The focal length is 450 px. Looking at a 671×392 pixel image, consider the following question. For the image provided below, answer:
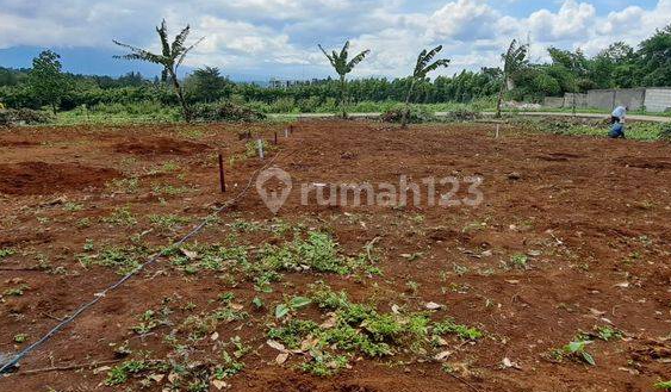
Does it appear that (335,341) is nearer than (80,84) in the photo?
Yes

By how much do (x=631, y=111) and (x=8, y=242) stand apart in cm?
3419

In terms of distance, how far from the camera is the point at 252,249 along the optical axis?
5478 millimetres

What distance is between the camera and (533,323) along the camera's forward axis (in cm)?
374

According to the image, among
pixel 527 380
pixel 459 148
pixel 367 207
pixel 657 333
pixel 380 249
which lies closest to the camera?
pixel 527 380

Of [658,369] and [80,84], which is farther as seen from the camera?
[80,84]

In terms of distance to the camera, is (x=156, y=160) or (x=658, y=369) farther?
(x=156, y=160)

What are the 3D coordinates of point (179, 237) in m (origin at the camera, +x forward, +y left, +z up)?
(5.92, 1.96, -0.53)

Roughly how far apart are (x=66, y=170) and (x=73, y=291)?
22.1 feet

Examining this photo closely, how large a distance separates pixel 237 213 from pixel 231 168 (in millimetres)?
3967

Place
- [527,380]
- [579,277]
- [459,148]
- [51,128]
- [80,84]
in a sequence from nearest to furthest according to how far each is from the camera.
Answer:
[527,380] < [579,277] < [459,148] < [51,128] < [80,84]

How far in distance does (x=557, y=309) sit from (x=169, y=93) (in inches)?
1435

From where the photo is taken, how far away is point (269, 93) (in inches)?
1671

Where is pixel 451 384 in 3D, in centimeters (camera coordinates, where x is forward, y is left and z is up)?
(300, -78, -126)

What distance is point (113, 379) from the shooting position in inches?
124

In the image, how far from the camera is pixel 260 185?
8812 mm

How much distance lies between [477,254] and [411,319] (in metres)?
1.93

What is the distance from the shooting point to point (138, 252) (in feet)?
17.8

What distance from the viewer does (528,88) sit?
40.8 metres

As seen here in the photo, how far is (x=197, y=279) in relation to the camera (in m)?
4.66

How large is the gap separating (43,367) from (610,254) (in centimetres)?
568

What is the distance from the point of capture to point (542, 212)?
6972 millimetres

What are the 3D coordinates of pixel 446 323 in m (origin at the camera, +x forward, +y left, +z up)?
(3.72, -0.93, -1.06)
